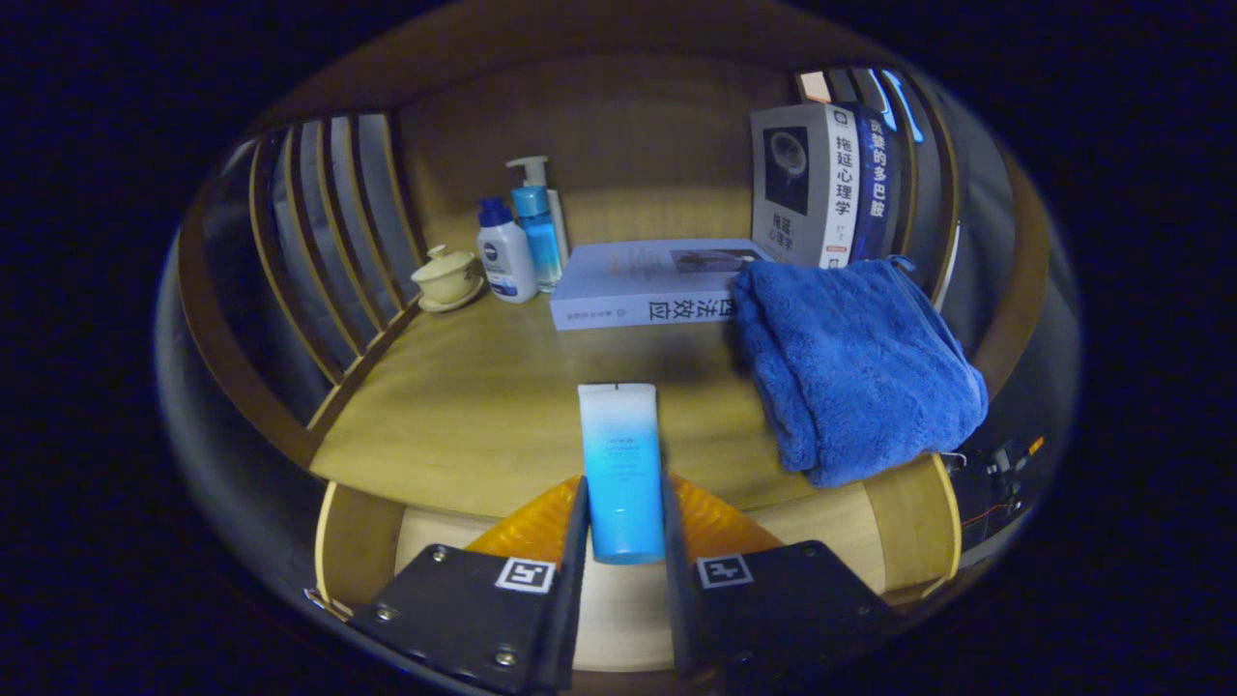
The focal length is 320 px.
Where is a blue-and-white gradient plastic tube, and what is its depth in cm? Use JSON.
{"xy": [621, 475], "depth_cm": 12.8}
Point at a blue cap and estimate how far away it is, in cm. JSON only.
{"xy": [493, 215], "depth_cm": 27.1}
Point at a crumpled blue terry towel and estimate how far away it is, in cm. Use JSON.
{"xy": [855, 367], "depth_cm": 13.5}
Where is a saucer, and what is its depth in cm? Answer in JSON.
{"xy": [444, 307], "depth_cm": 33.2}
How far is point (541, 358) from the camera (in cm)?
25.8
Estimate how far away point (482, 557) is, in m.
0.063
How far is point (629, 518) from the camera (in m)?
0.114
